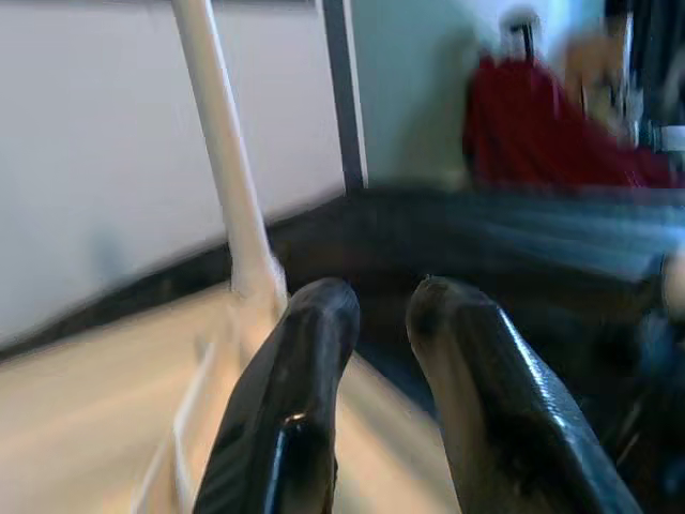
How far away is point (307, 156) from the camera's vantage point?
810 mm

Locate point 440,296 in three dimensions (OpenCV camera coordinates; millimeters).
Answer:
(18, 7, 85)

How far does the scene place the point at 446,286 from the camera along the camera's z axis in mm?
89

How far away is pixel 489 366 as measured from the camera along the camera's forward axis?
6.5cm

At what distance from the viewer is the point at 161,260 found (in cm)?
58.8

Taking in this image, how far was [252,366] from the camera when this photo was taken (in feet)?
0.235

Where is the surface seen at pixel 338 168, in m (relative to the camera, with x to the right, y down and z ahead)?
(-0.015, -0.178, 0.864)

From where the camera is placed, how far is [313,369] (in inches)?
2.57

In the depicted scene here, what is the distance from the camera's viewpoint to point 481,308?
0.245ft

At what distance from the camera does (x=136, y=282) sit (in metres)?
0.562

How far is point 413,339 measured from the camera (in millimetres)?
96
